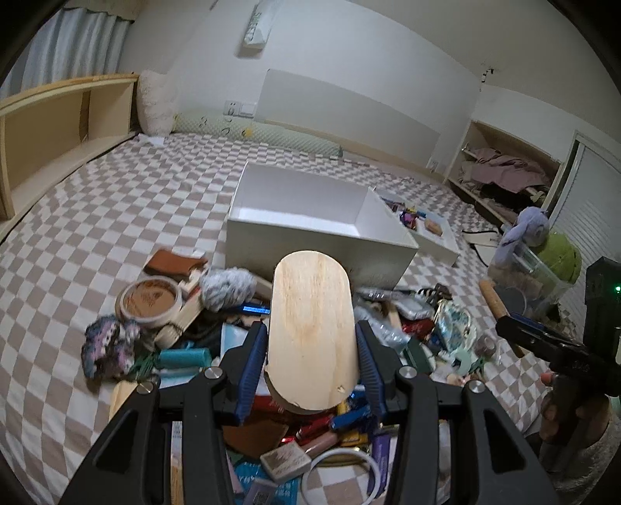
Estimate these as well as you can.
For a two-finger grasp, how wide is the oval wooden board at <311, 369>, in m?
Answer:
About 0.040m.
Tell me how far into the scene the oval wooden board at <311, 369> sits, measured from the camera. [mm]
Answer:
About 96mm.
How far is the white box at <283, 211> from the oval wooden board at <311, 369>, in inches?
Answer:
About 20.3in.
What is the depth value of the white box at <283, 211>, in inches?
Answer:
About 22.6in.
